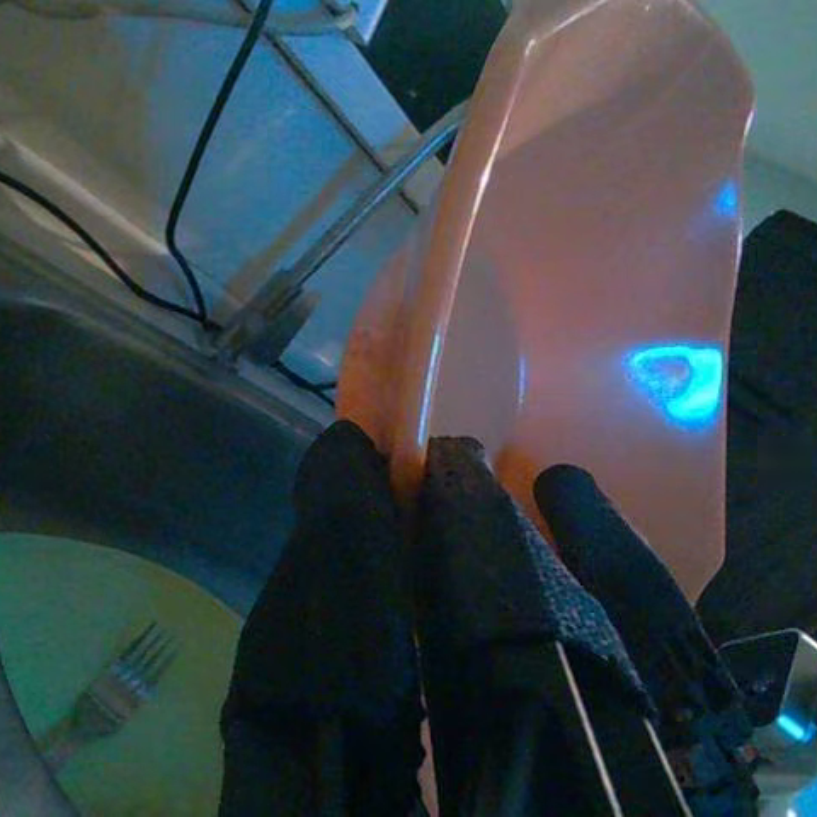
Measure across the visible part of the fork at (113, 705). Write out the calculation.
Real size ≈ 2.7 cm
Edge pixels: (91, 682), (127, 719)
Apparent size = √((127 - 91)² + (719 - 682)²) = 52 px
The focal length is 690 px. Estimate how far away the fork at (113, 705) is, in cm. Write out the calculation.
Depth = focal length × real size / apparent size = 690 × 2.7 / 52 = 35.8 cm
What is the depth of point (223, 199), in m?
0.537
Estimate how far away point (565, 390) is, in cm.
21.7
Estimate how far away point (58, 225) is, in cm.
47.3
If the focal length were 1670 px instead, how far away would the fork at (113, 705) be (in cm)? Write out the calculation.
Depth = focal length × real size / apparent size = 1670 × 2.7 / 52 = 86.7 cm
